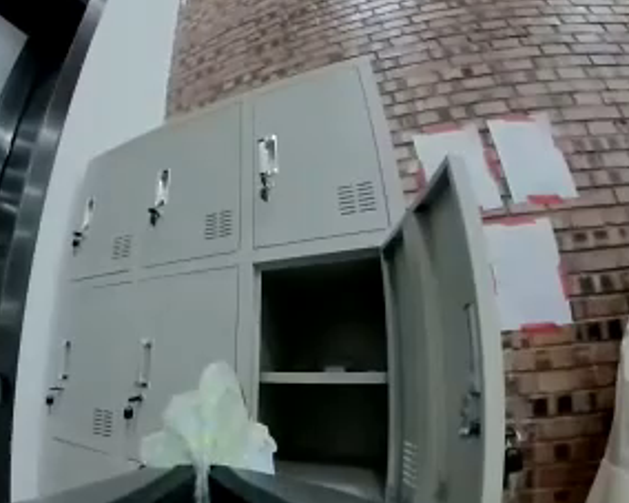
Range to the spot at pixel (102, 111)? 42.7 inches
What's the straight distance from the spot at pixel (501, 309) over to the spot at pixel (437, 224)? 24.6 inches
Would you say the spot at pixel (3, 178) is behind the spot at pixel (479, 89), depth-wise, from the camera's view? no
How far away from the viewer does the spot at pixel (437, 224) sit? 16.7 inches
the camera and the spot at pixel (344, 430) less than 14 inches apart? no
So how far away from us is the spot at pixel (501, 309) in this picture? 35.5 inches
